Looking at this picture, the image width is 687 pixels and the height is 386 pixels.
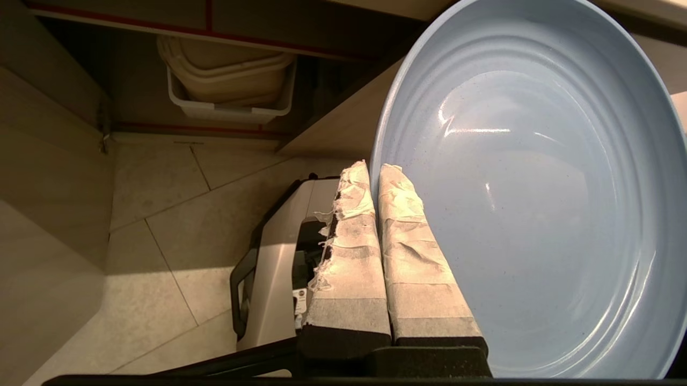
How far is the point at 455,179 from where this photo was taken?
157 mm

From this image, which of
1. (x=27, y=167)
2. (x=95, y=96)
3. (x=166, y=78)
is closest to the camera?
(x=27, y=167)

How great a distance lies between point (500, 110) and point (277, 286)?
72.8 cm

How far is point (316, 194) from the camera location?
33.02 inches

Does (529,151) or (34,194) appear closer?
(529,151)

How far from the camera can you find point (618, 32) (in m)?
0.155

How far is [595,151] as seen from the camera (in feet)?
0.587

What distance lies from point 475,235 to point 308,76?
2.613 ft

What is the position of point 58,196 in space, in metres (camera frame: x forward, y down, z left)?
(0.548, -0.004, 0.462)

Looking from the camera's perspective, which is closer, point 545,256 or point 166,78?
point 545,256

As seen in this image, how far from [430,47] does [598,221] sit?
0.419 feet

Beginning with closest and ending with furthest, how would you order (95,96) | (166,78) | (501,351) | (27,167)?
(501,351) < (27,167) < (95,96) < (166,78)

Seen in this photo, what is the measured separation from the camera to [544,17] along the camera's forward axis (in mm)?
153

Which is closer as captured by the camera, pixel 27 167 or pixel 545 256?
pixel 545 256

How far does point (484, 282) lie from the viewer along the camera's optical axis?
0.157 meters

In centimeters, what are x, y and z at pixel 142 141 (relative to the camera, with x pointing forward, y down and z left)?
(84.8, -14.3, 50.3)

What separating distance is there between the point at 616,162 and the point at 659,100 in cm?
3.3

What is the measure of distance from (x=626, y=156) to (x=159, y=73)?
3.145 feet

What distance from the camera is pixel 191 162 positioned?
95.9cm

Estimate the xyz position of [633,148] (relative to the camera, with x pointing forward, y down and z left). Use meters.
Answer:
(0.179, -0.026, -0.149)

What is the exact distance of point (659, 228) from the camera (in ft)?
0.584

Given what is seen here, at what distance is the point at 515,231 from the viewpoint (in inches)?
6.51

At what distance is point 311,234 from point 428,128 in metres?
0.742
